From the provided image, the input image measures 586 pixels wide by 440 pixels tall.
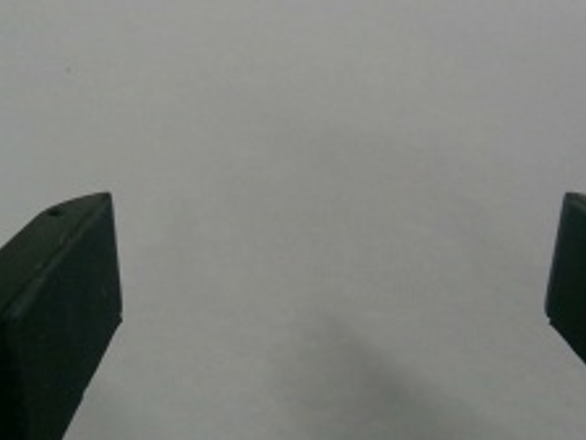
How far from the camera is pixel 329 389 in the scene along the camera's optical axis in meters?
0.139

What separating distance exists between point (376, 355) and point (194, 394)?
46 mm

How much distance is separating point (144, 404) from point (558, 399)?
99 mm

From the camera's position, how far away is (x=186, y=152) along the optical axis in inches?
7.03

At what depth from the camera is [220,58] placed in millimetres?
203

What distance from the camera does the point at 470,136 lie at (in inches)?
7.20

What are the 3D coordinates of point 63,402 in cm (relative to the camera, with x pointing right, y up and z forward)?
(-3.1, -2.4, 7.5)

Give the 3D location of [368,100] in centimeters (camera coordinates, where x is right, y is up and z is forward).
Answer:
(2.6, 4.1, 19.2)

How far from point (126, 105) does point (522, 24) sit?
150mm

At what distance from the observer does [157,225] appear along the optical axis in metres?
0.164

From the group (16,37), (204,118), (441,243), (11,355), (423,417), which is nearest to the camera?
(11,355)

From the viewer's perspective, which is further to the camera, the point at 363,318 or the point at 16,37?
the point at 16,37

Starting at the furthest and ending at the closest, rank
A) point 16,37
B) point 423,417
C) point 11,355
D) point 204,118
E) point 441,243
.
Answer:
point 16,37 → point 204,118 → point 441,243 → point 423,417 → point 11,355

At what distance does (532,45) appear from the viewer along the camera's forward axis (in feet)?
0.682

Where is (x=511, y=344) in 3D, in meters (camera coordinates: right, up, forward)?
(0.055, -0.032, 0.146)

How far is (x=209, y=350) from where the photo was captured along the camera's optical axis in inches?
5.66

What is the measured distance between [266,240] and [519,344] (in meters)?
0.071

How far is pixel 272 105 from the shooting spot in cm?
19.0

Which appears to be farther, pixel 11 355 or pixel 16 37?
pixel 16 37

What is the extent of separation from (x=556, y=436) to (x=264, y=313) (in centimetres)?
7.5

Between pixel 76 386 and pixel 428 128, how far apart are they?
0.456 ft

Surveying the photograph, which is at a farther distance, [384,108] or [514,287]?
[384,108]

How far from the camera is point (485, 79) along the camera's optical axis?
0.197m
